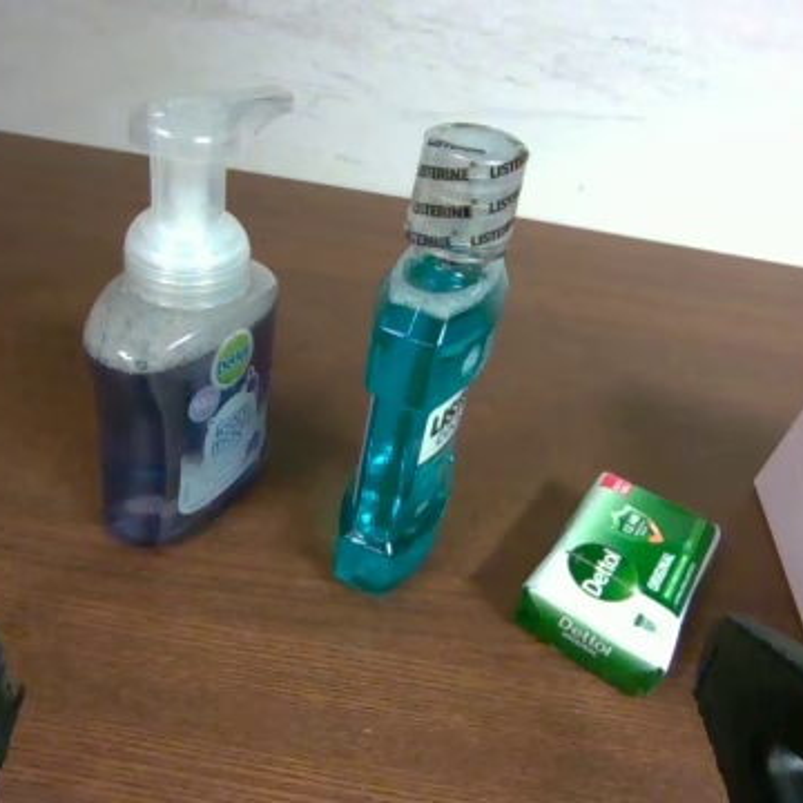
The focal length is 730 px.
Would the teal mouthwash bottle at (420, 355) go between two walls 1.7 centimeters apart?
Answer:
nope
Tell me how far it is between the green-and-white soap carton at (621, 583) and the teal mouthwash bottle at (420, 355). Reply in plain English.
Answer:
Just about 13.2 centimeters.
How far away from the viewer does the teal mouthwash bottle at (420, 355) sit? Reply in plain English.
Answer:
21.6 centimeters or so.
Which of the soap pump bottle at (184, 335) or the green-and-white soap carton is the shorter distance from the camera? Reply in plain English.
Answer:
The soap pump bottle is closest.
